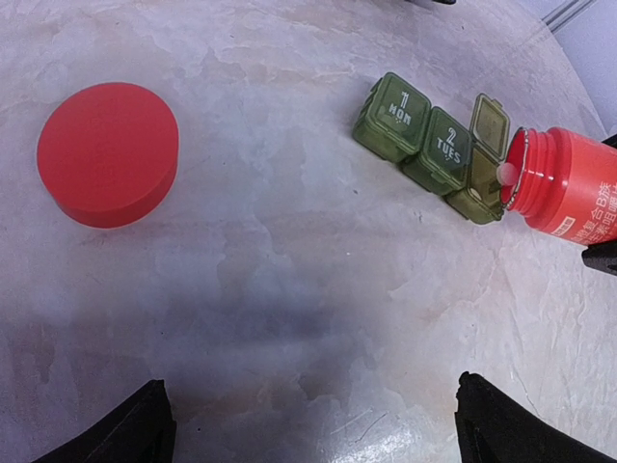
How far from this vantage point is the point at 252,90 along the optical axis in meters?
0.146

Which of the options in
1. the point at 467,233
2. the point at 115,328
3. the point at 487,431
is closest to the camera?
the point at 487,431

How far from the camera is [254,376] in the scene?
0.111 m

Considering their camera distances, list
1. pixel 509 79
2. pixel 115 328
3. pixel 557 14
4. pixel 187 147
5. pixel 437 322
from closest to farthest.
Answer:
pixel 115 328 < pixel 187 147 < pixel 437 322 < pixel 509 79 < pixel 557 14

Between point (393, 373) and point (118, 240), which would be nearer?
point (118, 240)

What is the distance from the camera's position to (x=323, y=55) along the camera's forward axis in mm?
171

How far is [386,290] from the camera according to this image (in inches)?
5.59

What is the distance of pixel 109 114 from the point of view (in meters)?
0.098

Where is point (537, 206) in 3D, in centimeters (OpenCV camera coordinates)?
(10.2, -1.1, 12.9)

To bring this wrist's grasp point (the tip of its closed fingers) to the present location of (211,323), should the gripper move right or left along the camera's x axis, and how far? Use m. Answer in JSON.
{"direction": "left", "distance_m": 0.035}

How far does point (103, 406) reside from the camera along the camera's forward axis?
8.7 centimetres

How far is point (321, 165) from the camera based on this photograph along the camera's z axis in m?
0.148

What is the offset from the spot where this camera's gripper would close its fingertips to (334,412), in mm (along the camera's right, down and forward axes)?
(8, 18, 23)

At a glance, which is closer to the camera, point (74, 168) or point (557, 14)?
point (74, 168)

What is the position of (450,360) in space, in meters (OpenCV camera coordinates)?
(0.067, 0.061, 0.145)

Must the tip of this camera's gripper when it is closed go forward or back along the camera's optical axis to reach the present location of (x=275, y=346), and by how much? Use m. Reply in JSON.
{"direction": "forward", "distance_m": 0.023}

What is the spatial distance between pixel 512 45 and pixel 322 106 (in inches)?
12.88

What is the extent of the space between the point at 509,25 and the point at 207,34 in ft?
1.374

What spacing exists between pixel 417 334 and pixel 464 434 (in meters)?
0.059

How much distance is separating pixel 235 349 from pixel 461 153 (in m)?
0.133

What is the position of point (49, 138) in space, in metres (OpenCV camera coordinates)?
(-0.087, -0.031, 0.087)

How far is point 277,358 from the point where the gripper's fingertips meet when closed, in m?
0.026

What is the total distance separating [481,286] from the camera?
16.7 centimetres

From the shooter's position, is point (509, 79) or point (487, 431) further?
point (509, 79)

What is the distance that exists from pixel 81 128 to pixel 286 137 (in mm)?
85

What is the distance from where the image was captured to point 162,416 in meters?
0.089

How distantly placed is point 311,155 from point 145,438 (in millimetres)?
125
